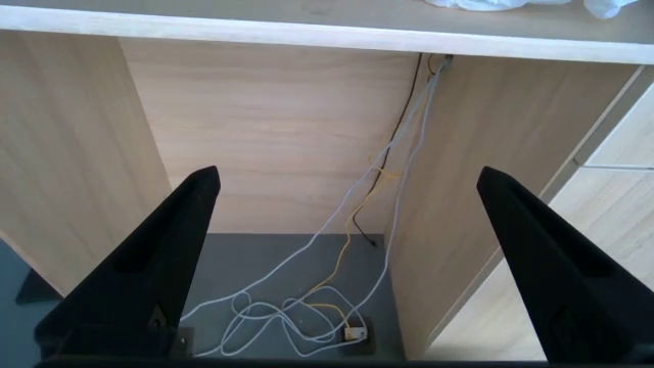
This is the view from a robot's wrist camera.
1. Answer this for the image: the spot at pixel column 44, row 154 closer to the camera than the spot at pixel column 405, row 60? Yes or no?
Yes.
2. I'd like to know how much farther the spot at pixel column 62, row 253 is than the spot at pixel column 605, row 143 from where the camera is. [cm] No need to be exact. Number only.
23
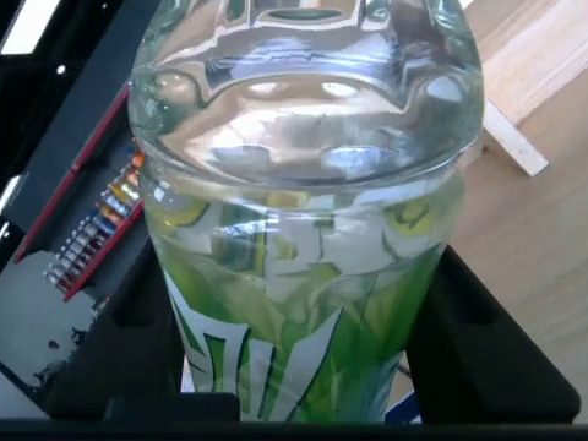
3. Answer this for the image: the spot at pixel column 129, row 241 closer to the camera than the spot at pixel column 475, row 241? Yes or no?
No.
